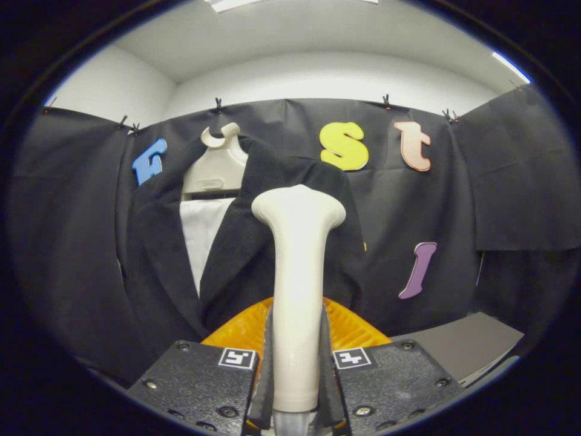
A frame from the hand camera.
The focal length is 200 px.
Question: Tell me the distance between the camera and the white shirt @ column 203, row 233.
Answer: 0.250 m

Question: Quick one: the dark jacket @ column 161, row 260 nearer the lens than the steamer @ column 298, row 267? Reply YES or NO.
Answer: NO

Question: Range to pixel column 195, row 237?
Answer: 0.251 m

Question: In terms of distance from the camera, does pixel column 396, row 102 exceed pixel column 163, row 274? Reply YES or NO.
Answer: YES

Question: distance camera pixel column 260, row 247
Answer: 0.235 m

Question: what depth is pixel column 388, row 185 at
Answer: 0.687 m

